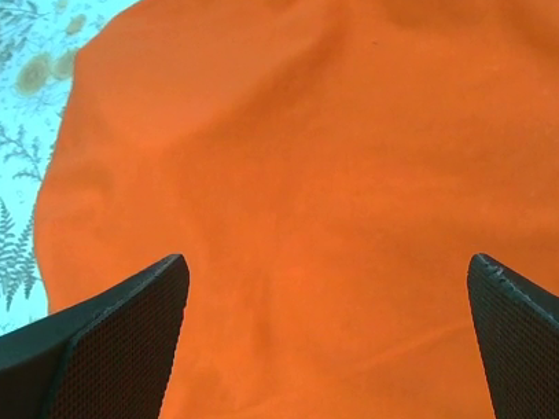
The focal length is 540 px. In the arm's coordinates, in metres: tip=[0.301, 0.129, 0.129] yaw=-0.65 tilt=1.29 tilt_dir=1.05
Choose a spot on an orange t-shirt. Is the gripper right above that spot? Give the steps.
Orange t-shirt: at (433, 63)
Going straight down, the gripper lands at: (432, 325)
Offset right in the image: about 0.012 m
Offset up in the image: about 0.133 m
Image right, in the arm's axes = (cos(yaw), sin(yaw)) = (cos(-0.65), sin(-0.65)) = (0.796, -0.605)
Image up, in the arm's axes = (-sin(yaw), cos(yaw)) = (0.605, 0.796)
Move = offset right * image right + offset up * image up = 0.012 * (0.796, -0.605) + 0.133 * (0.605, 0.796) = (0.090, 0.099) m
Target = tip + move = (0.301, 0.129) + (0.090, 0.099) = (0.391, 0.228) m
Length of the move = sqrt(0.090^2 + 0.099^2) = 0.134 m
Lined up (within 0.02 m)? 0.134 >= 0.02, so no
